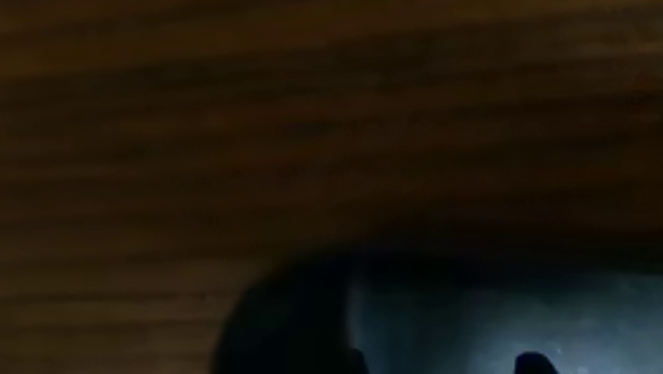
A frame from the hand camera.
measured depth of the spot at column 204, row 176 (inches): 6.2
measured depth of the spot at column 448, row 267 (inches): 5.8
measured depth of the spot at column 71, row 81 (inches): 6.3
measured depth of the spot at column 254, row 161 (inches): 6.1
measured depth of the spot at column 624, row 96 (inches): 5.4
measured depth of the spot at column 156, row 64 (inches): 6.1
